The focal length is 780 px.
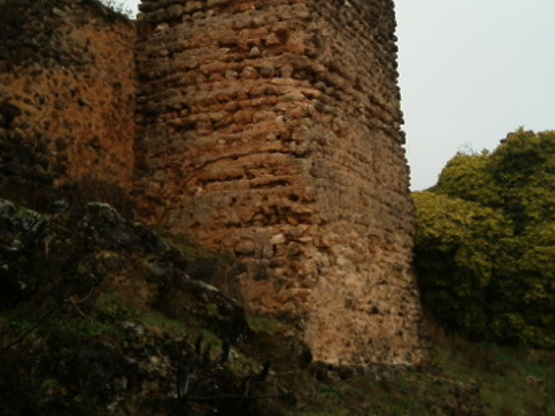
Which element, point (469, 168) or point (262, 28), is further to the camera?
point (469, 168)

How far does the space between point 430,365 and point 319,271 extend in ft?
9.54

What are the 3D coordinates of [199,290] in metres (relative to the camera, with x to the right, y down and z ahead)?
(-0.67, 0.70, 6.71)

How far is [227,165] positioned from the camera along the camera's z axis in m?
9.04

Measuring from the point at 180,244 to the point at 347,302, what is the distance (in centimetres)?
203

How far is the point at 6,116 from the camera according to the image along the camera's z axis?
8.11 m

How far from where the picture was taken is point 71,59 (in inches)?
358

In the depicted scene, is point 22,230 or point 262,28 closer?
point 22,230

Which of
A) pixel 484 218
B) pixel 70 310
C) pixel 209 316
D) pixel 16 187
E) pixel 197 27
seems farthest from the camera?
pixel 484 218

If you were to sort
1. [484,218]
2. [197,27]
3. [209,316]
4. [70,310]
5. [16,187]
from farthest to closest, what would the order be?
[484,218]
[197,27]
[16,187]
[209,316]
[70,310]

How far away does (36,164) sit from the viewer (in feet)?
27.5

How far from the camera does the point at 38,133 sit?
844 cm

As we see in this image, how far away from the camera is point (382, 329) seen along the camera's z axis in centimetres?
958

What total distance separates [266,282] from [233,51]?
9.46 feet

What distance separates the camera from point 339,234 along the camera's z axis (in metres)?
9.08

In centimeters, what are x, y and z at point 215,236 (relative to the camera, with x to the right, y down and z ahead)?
(-71, 32, 890)

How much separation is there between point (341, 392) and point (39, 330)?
3.52 m

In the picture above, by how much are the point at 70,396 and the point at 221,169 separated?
4.66 meters

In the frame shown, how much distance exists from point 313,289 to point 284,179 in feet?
4.18

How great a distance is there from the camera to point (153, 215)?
9442mm

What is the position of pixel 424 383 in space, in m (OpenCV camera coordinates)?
(1.76, 2.08, 9.29)

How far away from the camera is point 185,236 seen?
909cm

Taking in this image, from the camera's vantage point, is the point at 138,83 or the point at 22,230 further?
the point at 138,83
